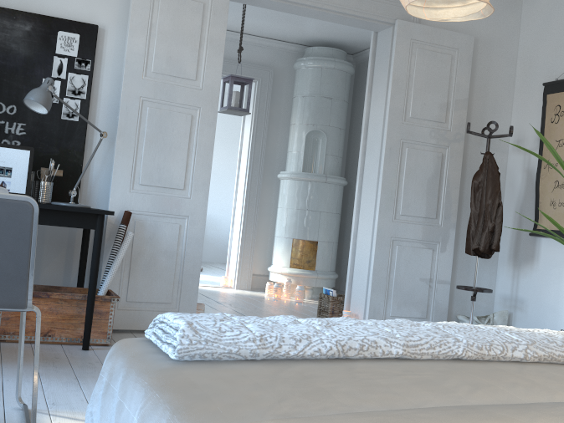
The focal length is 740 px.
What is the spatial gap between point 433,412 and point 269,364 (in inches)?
17.0

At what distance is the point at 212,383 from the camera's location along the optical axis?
3.83 ft

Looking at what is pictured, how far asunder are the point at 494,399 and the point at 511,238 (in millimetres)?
4749

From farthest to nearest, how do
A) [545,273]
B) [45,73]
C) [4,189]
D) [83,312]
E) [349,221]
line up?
[349,221] → [545,273] → [45,73] → [83,312] → [4,189]

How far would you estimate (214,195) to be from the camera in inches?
483

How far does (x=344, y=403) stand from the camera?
109 cm

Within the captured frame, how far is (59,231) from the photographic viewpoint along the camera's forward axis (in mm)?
4621

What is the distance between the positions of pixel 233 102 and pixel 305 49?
2.10 meters

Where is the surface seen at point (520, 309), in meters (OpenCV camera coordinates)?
(1.77, 0.73, 5.57)

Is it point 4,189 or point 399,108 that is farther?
point 399,108

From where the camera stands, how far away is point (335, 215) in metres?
8.03

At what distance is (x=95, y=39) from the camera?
4616 mm

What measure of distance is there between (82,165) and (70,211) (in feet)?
2.40

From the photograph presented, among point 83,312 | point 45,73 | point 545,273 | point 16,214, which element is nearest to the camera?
point 16,214

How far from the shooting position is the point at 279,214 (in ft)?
26.6

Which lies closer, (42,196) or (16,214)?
(16,214)

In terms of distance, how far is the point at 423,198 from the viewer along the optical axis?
18.0ft

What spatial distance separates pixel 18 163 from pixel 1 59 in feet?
2.37

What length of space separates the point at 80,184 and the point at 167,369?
3.60 metres

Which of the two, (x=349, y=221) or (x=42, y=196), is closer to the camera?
(x=42, y=196)

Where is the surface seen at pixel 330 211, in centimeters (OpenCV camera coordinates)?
(51, -1, 797)

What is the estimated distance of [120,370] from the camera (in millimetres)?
1348

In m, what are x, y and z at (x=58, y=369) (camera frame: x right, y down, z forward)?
(-1.05, 0.74, 3.48)
